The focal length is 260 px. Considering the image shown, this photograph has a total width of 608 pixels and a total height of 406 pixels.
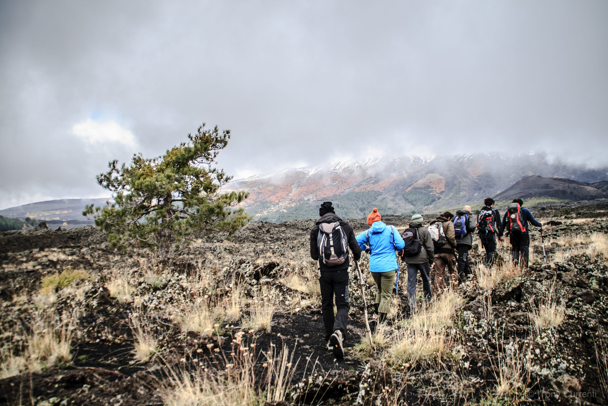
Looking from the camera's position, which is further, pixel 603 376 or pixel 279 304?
pixel 279 304

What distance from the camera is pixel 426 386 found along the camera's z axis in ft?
8.84

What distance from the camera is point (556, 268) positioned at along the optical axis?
5.04 metres

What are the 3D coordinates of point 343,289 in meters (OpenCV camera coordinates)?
(0.57, 1.24, 3.80)

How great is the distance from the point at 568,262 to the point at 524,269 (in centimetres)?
73

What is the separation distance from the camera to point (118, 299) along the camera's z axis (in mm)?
4754

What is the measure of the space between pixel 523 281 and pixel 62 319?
265 inches

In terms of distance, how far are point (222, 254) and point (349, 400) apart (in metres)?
15.0

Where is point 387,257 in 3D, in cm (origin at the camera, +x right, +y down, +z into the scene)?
(144, 93, 457)

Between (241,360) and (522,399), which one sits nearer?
(522,399)

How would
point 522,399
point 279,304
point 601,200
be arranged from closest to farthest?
point 522,399 → point 279,304 → point 601,200

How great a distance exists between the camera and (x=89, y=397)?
2059 mm

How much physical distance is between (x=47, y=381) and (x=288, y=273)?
558cm

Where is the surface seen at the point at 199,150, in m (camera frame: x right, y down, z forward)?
(-4.18, -2.12, 10.62)

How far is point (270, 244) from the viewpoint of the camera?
21953 millimetres

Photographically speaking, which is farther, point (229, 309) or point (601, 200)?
point (601, 200)

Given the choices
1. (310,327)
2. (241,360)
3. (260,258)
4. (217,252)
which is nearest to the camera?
(241,360)

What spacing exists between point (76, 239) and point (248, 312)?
32.3m

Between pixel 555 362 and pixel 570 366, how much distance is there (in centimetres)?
11

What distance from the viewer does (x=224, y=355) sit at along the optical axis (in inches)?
105

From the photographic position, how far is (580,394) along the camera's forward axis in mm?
2254

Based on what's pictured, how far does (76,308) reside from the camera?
353 centimetres

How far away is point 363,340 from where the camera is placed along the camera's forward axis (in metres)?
3.65
